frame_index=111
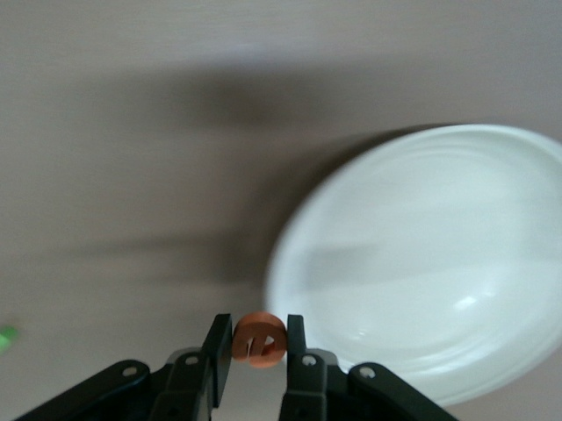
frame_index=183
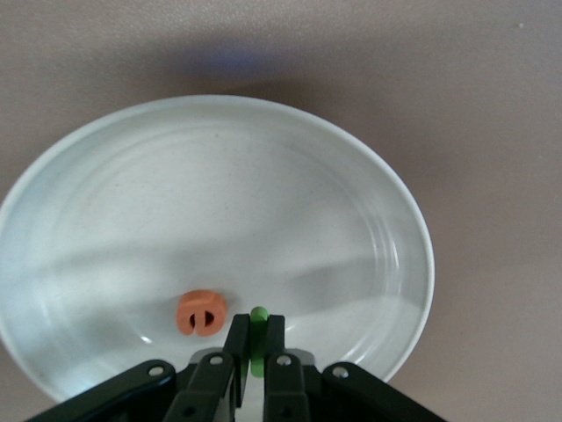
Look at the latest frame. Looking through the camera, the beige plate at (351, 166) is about 14 centimeters away.
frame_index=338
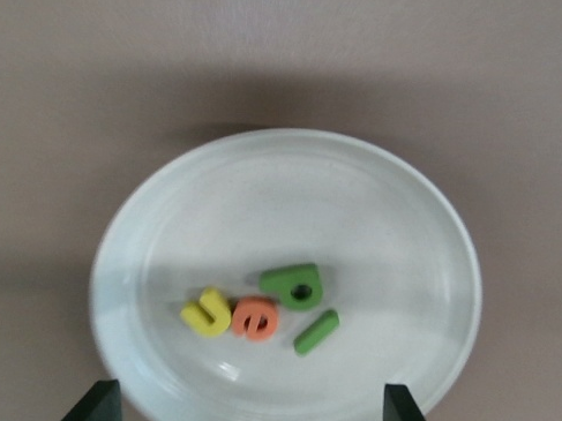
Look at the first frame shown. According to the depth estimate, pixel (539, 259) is 21 centimeters from the camera.
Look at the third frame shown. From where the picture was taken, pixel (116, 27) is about 21 centimeters away.
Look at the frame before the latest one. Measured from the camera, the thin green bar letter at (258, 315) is 15 centimeters away.
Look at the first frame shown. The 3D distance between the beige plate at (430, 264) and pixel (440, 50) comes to 13 centimeters.
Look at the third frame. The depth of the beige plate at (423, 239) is 23 centimeters.
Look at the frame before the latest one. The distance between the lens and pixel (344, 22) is 13 centimeters.
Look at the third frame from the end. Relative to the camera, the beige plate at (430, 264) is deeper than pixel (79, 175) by 3 centimeters.
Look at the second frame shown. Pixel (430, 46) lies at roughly 14 centimeters from the camera.
